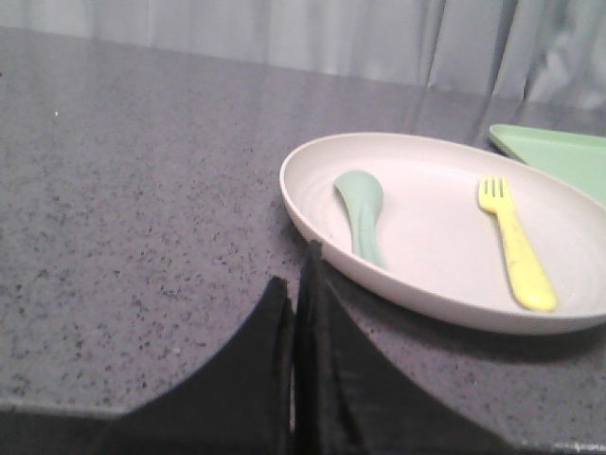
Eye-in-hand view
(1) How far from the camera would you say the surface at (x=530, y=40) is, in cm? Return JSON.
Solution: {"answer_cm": 72.7}
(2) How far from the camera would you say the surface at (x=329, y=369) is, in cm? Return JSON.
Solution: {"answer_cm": 7.8}
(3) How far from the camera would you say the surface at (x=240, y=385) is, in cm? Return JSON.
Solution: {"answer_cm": 7.0}
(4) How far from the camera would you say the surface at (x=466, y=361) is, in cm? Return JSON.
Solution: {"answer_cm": 21.3}
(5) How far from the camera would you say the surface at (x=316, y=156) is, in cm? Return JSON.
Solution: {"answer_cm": 35.5}
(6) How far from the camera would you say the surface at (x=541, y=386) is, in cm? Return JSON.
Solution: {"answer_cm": 20.6}
